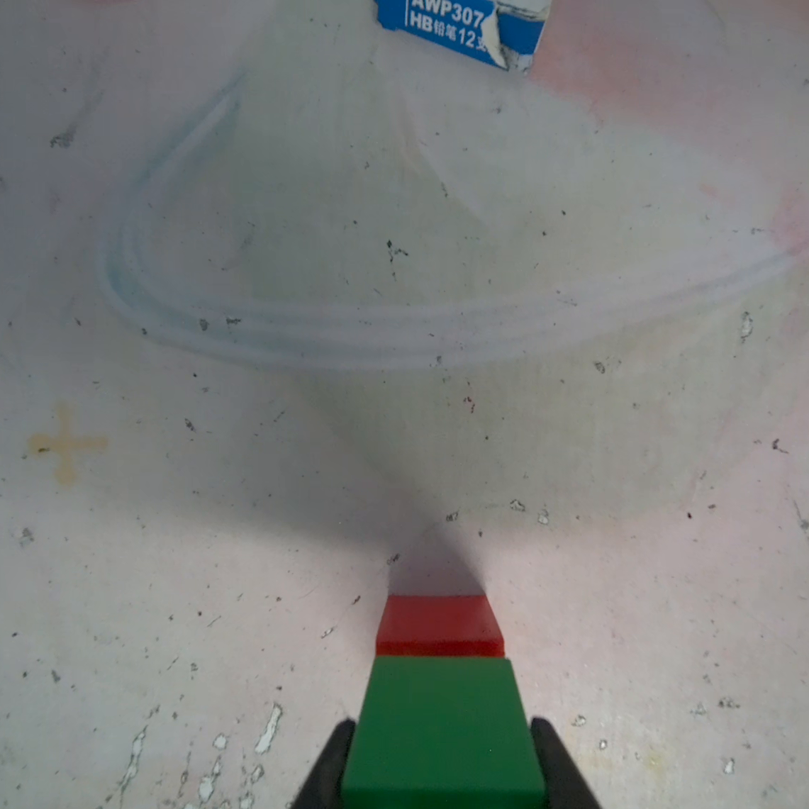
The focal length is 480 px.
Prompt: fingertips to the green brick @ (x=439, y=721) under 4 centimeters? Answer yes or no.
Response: Yes.

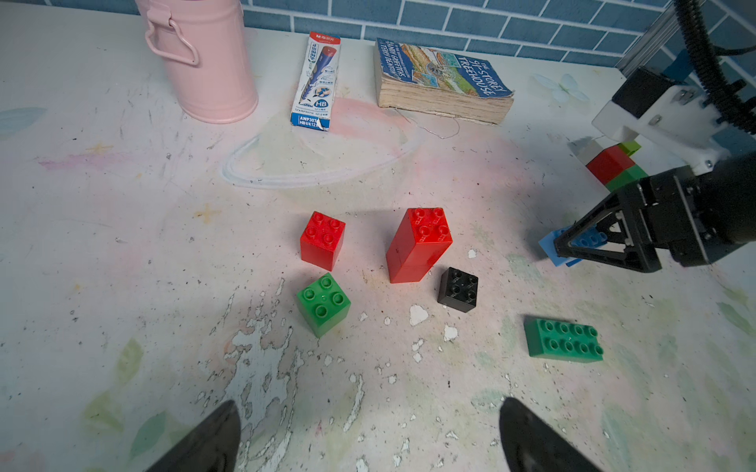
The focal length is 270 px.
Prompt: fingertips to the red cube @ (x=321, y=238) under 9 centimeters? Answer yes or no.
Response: No.

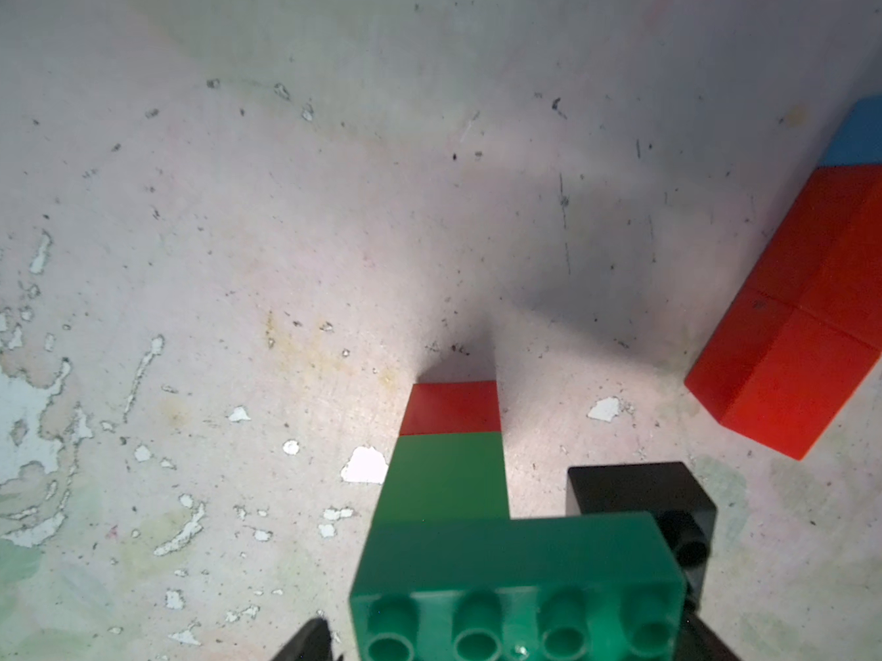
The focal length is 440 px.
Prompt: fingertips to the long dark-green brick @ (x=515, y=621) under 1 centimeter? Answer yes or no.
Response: No.

